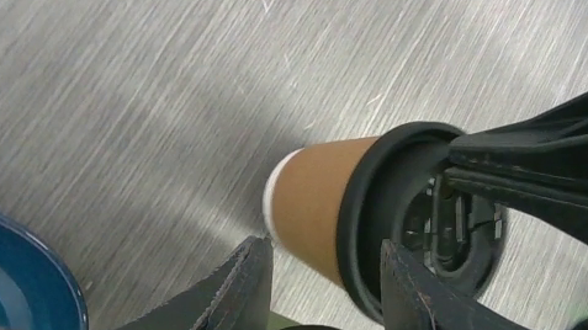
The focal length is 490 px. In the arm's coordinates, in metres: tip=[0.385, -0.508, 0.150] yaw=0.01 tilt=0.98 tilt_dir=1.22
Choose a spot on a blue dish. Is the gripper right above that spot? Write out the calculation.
Blue dish: pixel (1, 278)
Going straight down, the gripper lands at: (218, 222)
Offset right in the picture ≈ -0.096 m
Offset up in the picture ≈ -0.020 m
Picture right, in the arm's axes = (cos(yaw), sin(yaw)) = (cos(0.01), sin(0.01)) = (1.000, 0.010)
Picture up, in the arm's axes = (-sin(yaw), cos(yaw)) = (-0.010, 1.000)
Move = offset right * picture right + offset up * picture up = -0.096 * (1.000, 0.010) + (-0.020) * (-0.010, 1.000) = (-0.096, -0.021) m
New position = tip + move = (0.385, -0.508) + (-0.096, -0.021) = (0.289, -0.529) m
Length of the move = sqrt((-0.096)^2 + (-0.021)^2) = 0.098 m
Lined up (within 0.02 m)? 0.098 >= 0.02, so no
